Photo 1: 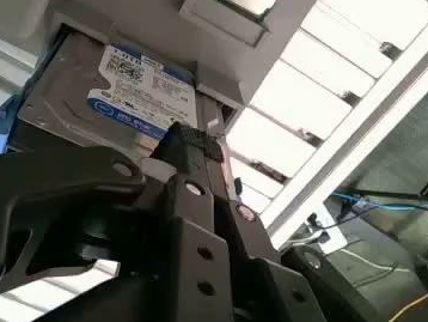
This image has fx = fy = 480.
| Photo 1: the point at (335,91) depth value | 35.5 cm. |
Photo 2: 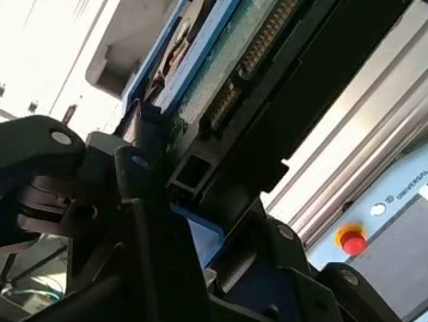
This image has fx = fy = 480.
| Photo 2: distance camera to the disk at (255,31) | 11.4 cm. |
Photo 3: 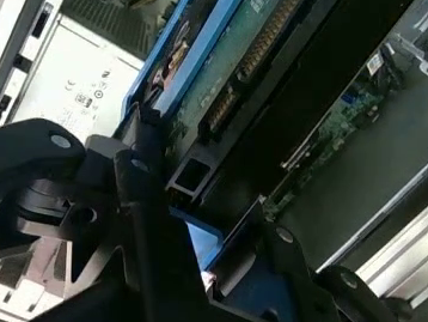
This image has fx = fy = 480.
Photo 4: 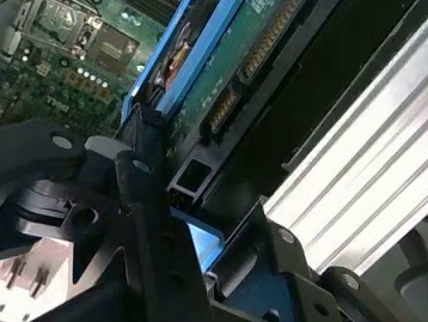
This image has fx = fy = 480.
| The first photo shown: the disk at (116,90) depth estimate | 23.7 cm. |
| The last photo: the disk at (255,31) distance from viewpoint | 11.5 cm. |
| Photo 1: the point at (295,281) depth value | 10.1 cm. |
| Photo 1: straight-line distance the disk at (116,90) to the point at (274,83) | 14.2 cm. |
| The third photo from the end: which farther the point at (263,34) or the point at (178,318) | The point at (263,34). |
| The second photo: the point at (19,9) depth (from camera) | 47.8 cm. |
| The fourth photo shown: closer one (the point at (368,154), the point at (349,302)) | The point at (349,302). |
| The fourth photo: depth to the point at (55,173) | 10.3 cm. |
